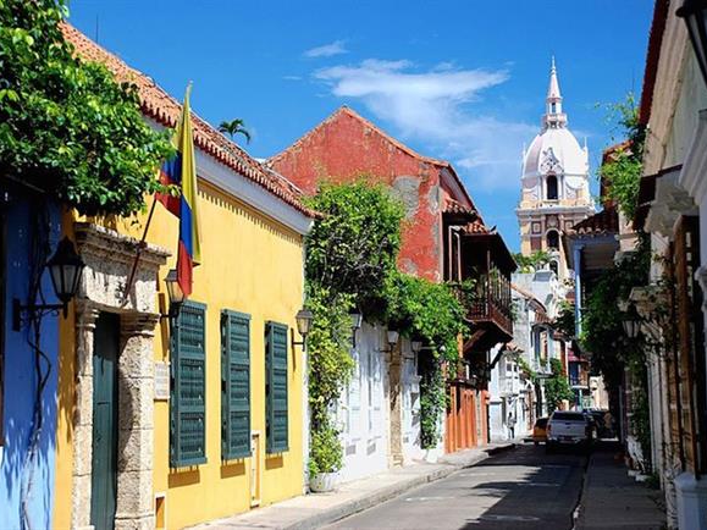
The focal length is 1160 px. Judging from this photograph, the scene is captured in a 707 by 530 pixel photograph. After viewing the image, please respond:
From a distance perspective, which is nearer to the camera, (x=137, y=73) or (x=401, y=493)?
(x=137, y=73)

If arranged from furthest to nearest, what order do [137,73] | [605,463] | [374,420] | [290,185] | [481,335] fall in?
[481,335]
[605,463]
[374,420]
[290,185]
[137,73]

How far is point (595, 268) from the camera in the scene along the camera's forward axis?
36.0m

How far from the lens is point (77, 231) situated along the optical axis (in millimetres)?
10270

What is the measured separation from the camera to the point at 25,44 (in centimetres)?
790

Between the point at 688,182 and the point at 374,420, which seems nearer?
the point at 688,182

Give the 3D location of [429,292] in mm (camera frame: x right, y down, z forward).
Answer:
(1785, 648, 27388)

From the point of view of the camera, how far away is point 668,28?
10.7 metres

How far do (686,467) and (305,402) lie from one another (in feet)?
28.0

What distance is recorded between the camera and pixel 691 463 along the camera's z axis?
10.9 m

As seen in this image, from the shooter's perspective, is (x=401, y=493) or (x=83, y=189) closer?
(x=83, y=189)

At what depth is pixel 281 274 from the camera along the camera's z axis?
696 inches

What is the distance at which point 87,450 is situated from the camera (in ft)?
34.8

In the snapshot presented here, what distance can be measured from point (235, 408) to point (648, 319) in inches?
212

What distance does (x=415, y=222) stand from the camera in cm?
3286

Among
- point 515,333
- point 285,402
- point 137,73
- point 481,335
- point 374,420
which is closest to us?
point 137,73

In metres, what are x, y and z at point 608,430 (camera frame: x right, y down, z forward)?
(13.21, 8.56, 60.01)

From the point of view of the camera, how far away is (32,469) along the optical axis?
9.60 m

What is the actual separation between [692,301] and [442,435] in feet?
79.4

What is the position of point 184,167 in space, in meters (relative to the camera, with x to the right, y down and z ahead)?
(-1.68, -0.97, 11.58)

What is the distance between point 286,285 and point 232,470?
12.0ft

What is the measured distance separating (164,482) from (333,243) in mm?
8031

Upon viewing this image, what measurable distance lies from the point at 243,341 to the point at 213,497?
2.20 metres
